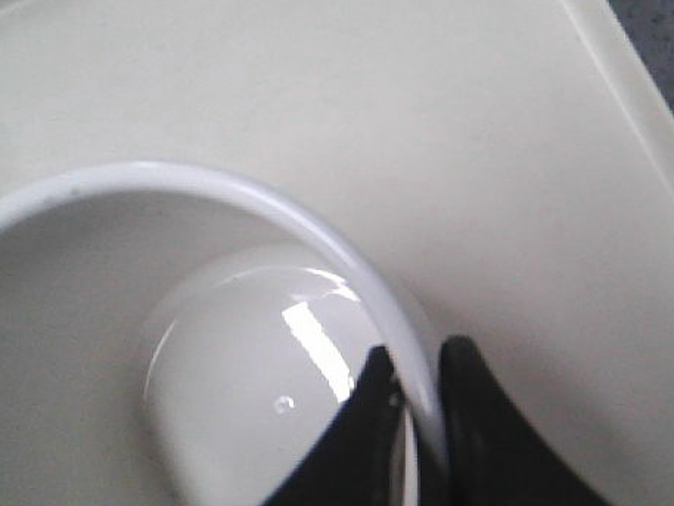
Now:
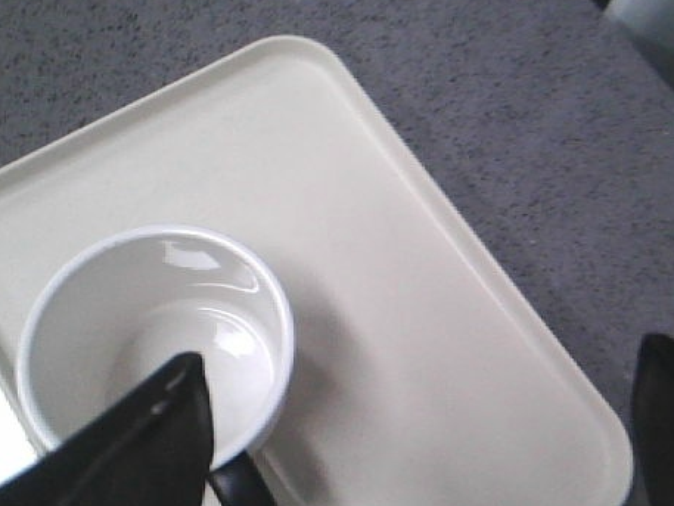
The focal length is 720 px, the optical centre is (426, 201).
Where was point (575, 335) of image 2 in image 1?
out of view
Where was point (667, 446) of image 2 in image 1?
on the gripper
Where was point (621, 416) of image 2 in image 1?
out of view
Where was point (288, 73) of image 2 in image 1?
out of view
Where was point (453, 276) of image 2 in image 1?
[644, 204]
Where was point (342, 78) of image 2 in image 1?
out of view
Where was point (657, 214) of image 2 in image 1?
out of view
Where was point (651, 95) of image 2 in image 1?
out of view
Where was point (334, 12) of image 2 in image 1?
out of view
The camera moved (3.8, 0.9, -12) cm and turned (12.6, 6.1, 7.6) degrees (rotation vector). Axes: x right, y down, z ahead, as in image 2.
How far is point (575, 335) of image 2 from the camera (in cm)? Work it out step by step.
In image 1: out of view, so can't triangulate
Depth ≈ 36.6 cm
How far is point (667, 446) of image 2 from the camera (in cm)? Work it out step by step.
In image 1: it moves with the camera, so can't triangulate
Depth ≈ 10.2 cm
